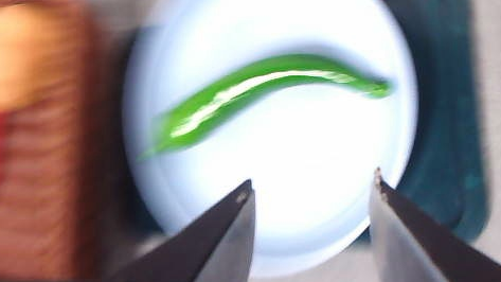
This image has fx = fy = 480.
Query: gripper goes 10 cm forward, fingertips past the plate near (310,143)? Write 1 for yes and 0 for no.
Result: 0
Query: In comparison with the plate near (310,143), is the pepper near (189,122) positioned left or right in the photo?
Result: Left
